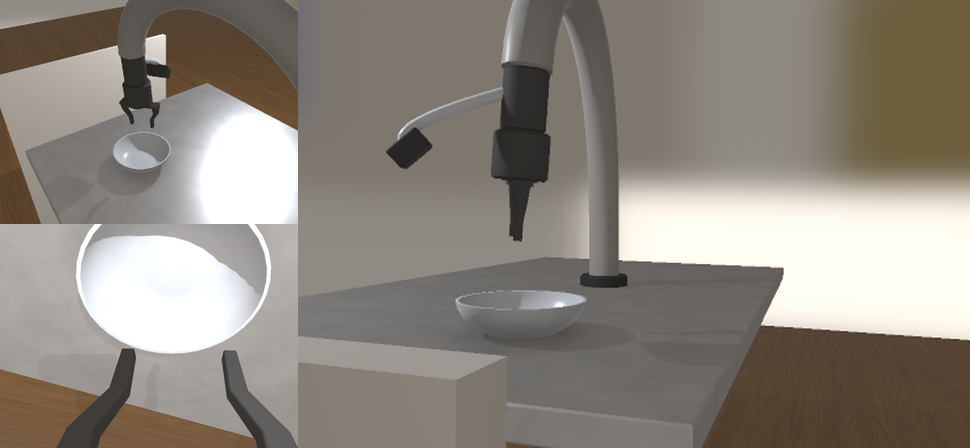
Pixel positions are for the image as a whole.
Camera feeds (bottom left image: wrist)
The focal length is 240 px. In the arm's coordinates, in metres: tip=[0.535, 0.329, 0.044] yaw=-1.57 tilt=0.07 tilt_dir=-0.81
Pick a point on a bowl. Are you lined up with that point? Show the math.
Bowl: pixel (173, 272)
Spot straight below the gripper: (173, 260)
Offset right in the picture ≈ 0.000 m
Offset up in the picture ≈ -0.013 m
Picture right, in the arm's axes = (cos(yaw), sin(yaw)) = (cos(-1.57), sin(-1.57)) = (0.001, -1.000)
Picture up, in the arm's axes = (-sin(yaw), cos(yaw)) = (1.000, 0.001)
Move = offset right * picture right + offset up * picture up = 0.000 * (0.001, -1.000) + (-0.013) * (1.000, 0.001) = (-0.013, 0.000) m
Goal = tip + move = (0.535, 0.329) + (-0.013, 0.000) = (0.522, 0.329) m
Distance to move = sqrt((-0.013)^2 + 0.000^2) = 0.013 m
Lined up (within 0.02 m)? 0.013 < 0.02, so yes
